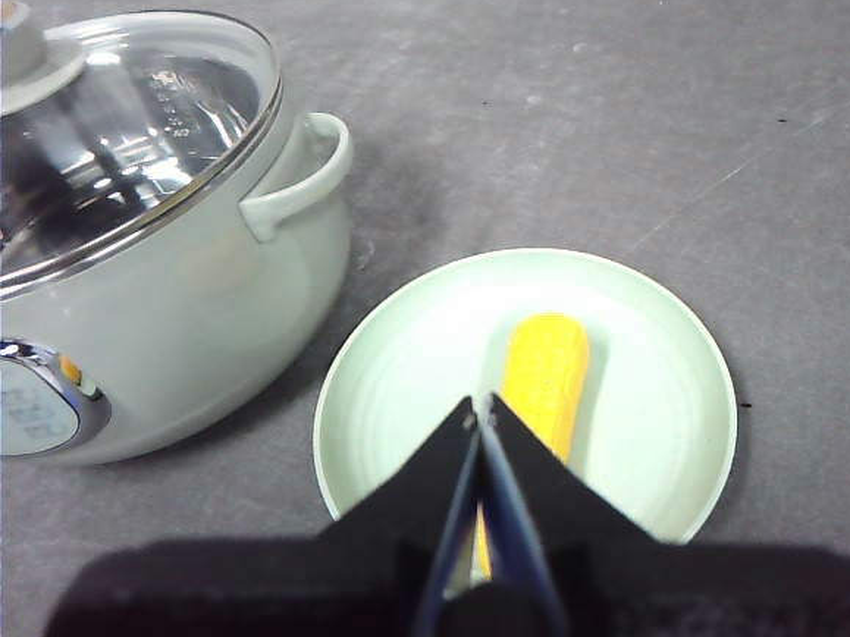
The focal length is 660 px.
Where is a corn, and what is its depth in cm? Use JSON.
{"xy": [546, 376], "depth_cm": 30.6}
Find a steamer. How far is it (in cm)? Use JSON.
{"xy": [193, 303], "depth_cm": 29.3}
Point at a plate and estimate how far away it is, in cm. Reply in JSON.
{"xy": [398, 376], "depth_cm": 36.2}
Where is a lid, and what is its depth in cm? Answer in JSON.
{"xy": [119, 126], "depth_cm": 41.9}
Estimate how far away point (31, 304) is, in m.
0.257
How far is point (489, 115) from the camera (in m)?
0.534
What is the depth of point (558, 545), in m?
0.076
